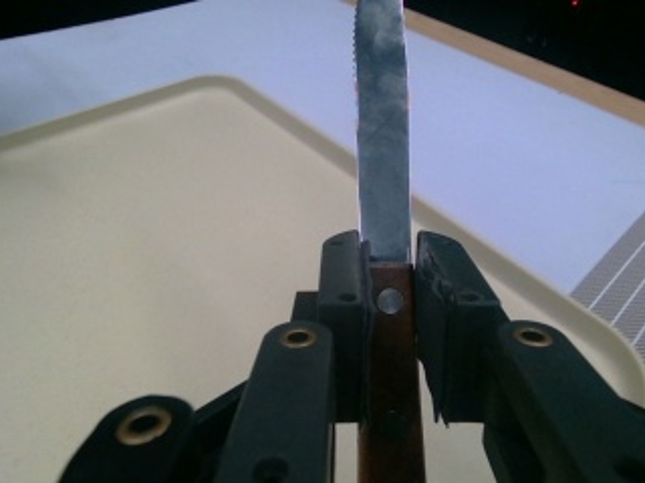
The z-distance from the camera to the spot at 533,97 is 15.2 inches.
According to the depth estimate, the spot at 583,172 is 12.2 inches from the camera.
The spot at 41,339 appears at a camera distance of 8.4 inches.
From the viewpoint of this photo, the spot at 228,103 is 14.3 inches away.
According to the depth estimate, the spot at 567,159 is 12.6 inches from the camera.
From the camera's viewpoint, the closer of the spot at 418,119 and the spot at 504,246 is the spot at 504,246.
